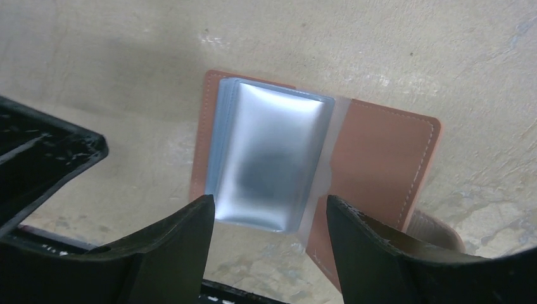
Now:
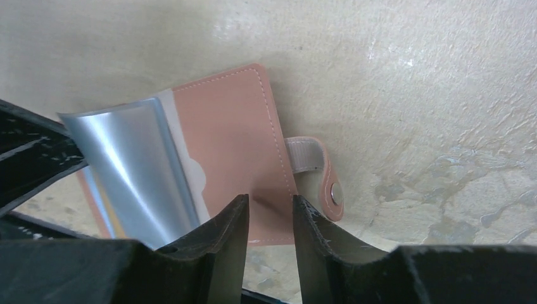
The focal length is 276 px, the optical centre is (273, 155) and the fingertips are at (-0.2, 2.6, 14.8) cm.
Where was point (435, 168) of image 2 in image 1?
[451, 199]
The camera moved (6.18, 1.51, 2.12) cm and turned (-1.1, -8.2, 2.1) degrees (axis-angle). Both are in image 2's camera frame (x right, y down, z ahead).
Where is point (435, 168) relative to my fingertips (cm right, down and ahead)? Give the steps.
Same point in image 1: (451, 199)
Lens distortion: small
Corrected for the turn = (451, 199) rotated by (1.1, 8.2, -2.1) degrees = (514, 190)
Parallax in x = 514 - 435 = 79 px
Pixels from centre = 514 - 273 = 241 px
Depth = (focal length × move right - pixels from centre × move ahead) / parallax = (276 × 6.18 - 241 × 2.12) / 79 = (1705.68 - 510.92) / 79 = 1194.76 / 79 = 15.1 cm
Right of the camera = (x - centre x) × depth / focal length = (435 - 273) × 15.1 / 276 = 8.9 cm
Down from the camera = (y - centre y) × depth / focal length = (168 - 155) × 15.1 / 276 = 0.7 cm
From the fingertips = (right, down, depth) - fingertips = (8.9, 0.7, 15.1) - (-0.2, 2.6, 14.8) = (9.1, -1.9, 0.3) cm
Is that point where the fingertips would close? no
